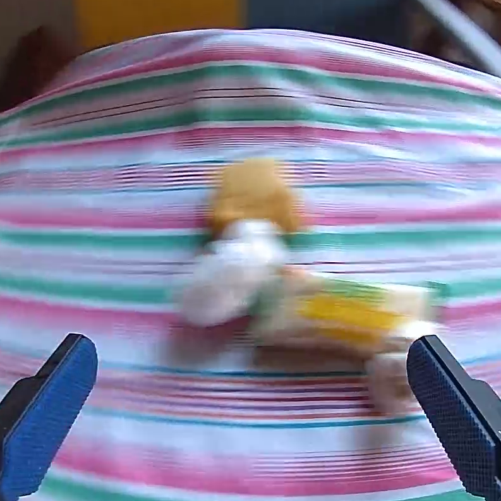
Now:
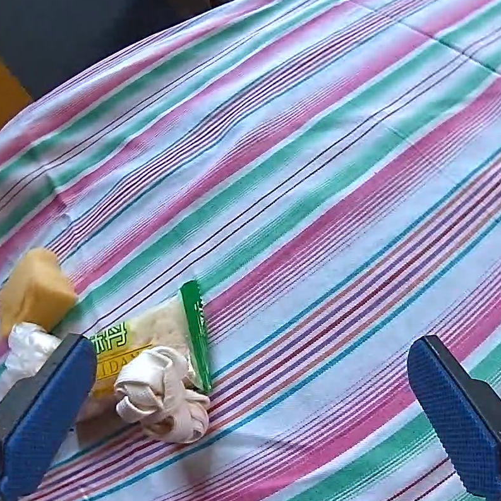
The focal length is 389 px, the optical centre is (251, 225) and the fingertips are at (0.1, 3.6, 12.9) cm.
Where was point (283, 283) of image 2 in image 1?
[496, 326]
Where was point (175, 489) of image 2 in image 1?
[340, 451]
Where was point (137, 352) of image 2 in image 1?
[389, 316]
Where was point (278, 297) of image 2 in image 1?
[490, 334]
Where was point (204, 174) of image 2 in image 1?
[456, 204]
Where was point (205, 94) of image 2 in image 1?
[466, 140]
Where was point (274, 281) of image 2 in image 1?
[490, 320]
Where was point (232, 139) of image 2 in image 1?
[485, 194]
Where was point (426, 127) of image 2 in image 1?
out of view
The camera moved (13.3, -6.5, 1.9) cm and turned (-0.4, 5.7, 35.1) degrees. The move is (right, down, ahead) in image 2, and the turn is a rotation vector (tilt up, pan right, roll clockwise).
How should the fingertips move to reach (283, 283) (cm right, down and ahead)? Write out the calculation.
In image 1: (496, 326)
Lens distortion: too large to triangulate
Estimated depth ≈ 21.2 cm
Right of the camera = (x − centre x) × depth / focal length = (283 − 251) × 21.2 / 389 = 1.7 cm
Down from the camera = (y − centre y) × depth / focal length = (283 − 225) × 21.2 / 389 = 3.2 cm
From the fingertips = (right, down, depth) − fingertips = (1.7, 3.2, 21.2) − (0.1, 3.6, 12.9) = (1.6, -0.4, 8.3) cm
Between the fingers? no
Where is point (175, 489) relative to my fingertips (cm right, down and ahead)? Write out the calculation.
In image 1: (340, 451)
Lens distortion: too large to triangulate
Estimated depth ≈ 16.8 cm
Right of the camera ≈ -4.0 cm
Down from the camera ≈ 13.9 cm
From the fingertips = (right, down, depth) − fingertips = (-4.0, 13.9, 16.8) − (0.1, 3.6, 12.9) = (-4.1, 10.3, 3.9) cm
Between the fingers? no
